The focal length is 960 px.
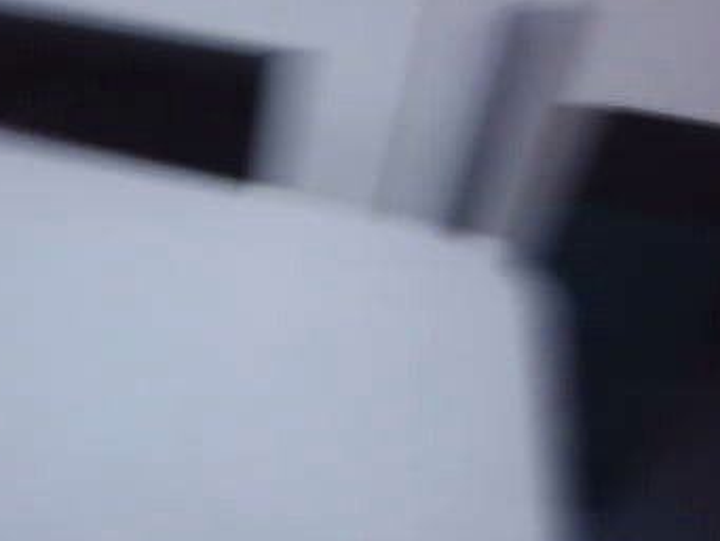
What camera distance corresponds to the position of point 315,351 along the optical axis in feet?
1.22

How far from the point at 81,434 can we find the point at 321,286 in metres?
0.13

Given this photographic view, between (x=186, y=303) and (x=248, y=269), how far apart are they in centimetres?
3.7

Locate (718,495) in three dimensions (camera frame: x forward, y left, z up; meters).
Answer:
(0.627, -0.221, -0.140)

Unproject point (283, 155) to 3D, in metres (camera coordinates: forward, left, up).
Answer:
(0.509, 0.040, 0.061)

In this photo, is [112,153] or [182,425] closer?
[182,425]

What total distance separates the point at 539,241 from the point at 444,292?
0.389 ft

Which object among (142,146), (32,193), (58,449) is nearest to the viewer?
(58,449)

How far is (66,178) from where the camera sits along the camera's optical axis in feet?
1.44

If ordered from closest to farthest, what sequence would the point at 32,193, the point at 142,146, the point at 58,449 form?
the point at 58,449
the point at 32,193
the point at 142,146

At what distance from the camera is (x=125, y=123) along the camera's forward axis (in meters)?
0.51

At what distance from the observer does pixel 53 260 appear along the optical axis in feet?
1.26

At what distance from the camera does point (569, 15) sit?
459 mm

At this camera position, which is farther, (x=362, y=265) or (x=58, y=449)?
(x=362, y=265)

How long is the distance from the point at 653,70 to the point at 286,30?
0.570 ft

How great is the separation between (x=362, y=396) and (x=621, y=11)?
22.6 centimetres

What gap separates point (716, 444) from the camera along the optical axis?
60.3 centimetres

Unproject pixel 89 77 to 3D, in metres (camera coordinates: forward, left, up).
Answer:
(0.491, 0.141, 0.101)

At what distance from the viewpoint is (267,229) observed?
436 millimetres

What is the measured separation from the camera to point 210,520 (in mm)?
292

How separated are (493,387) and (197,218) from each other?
0.502 feet

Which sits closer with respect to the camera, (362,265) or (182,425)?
(182,425)

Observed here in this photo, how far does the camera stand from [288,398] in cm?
34.6
